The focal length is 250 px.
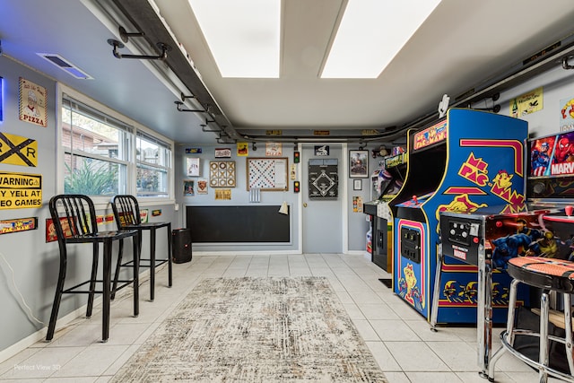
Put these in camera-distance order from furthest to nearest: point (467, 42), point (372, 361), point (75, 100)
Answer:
point (75, 100) > point (467, 42) > point (372, 361)

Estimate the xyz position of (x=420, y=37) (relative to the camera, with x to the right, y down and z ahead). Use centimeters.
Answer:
(110, -127, 207)

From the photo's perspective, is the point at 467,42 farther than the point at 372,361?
Yes

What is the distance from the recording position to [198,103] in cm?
300

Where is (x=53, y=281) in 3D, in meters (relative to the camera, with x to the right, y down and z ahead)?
(-2.09, 0.80, 2.25)

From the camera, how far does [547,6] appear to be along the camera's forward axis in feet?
5.84

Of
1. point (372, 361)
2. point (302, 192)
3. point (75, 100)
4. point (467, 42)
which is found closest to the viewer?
point (372, 361)

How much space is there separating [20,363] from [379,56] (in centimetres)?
378

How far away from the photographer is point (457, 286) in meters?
2.28

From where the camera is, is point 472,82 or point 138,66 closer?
point 138,66

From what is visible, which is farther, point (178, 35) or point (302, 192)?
point (302, 192)

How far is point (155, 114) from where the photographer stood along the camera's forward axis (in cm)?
326

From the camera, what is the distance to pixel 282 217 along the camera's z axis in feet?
16.8

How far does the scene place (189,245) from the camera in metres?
4.66

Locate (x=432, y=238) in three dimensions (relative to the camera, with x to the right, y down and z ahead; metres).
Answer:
(1.32, 0.42, 2.27)

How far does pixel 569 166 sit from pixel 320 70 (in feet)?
7.25

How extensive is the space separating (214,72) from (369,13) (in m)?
1.60

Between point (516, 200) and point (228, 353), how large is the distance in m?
2.77

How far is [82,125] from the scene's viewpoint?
108 inches

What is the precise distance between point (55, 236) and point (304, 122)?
3737mm

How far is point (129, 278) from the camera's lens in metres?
3.32

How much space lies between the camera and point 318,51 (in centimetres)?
227

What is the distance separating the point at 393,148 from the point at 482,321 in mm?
3722
